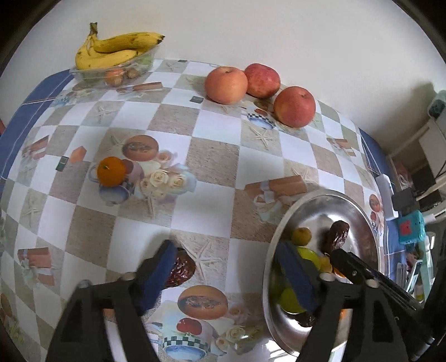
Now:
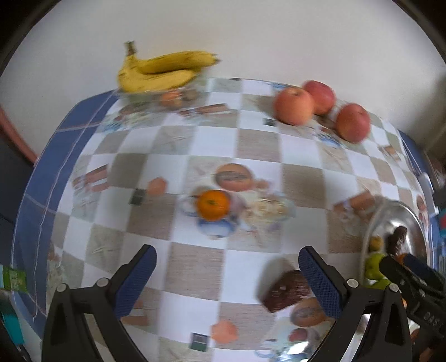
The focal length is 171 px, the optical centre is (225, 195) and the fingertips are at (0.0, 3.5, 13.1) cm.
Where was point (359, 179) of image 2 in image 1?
[288, 163]
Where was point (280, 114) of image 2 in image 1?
[208, 91]
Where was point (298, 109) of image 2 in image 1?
[225, 85]
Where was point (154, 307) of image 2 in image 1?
[59, 267]
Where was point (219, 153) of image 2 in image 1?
[135, 125]
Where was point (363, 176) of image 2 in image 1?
[294, 161]
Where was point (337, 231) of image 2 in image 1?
[246, 214]
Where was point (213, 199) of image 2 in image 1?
[107, 164]
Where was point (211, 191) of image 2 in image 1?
[111, 158]
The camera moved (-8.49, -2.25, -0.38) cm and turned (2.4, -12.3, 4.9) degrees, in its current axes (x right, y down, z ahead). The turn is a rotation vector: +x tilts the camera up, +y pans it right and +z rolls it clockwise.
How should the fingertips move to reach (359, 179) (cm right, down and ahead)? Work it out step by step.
Same point in image 1: (288, 163)
Lens distortion: too large to triangulate
Depth by eye ≈ 22.4 cm
Right of the camera ≈ 22.6 cm
Down from the camera ≈ -2.8 cm
Offset = (right, down, depth) − fingertips = (22.6, -2.8, 22.4) − (0.0, 3.5, 13.1) = (22.6, -6.3, 9.3) cm
Between the fingers? no
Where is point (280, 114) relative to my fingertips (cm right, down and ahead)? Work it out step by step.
Same point in image 1: (208, 91)
Lens distortion: too large to triangulate
Depth by eye ≈ 26.0 cm
Right of the camera ≈ 9.4 cm
Down from the camera ≈ -14.1 cm
Offset = (right, down, depth) − fingertips = (9.4, -14.1, 26.0) − (0.0, 3.5, 13.1) = (9.4, -17.6, 12.9) cm
Between the fingers? no
